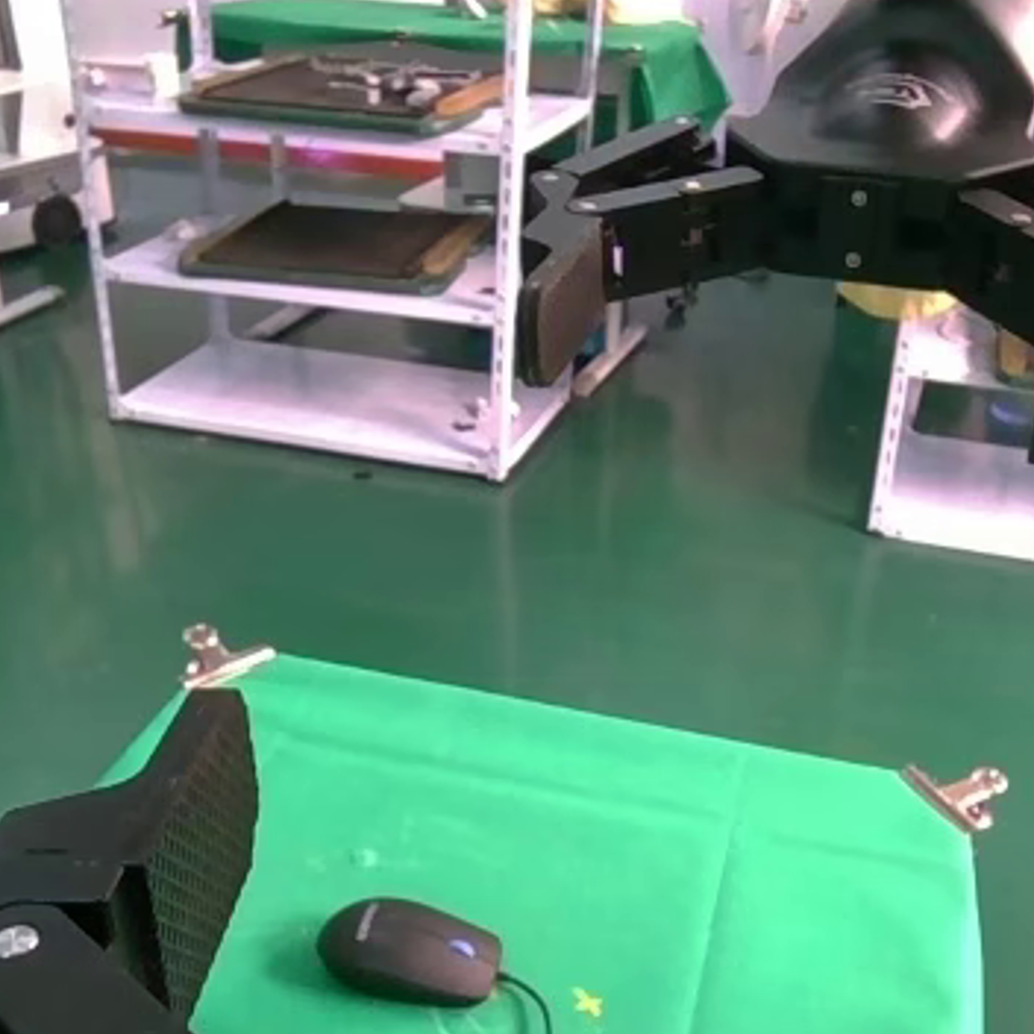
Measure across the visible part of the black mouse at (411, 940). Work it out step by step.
Actual size ≈ 5.1 cm
Opposite edges: (396, 1001), (420, 907)
Apparent size = √((420 - 396)² + (1001 - 907)²) = 97 px
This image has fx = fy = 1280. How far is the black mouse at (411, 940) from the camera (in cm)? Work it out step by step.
Depth = focal length × actual size / apparent size = 1280 × 5.1 / 97 = 67.3 cm
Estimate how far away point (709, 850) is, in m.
0.801
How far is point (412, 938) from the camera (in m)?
0.684
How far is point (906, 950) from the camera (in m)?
0.747
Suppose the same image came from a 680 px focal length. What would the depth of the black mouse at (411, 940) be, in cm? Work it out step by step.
Depth = focal length × actual size / apparent size = 680 × 5.1 / 97 = 35.8 cm
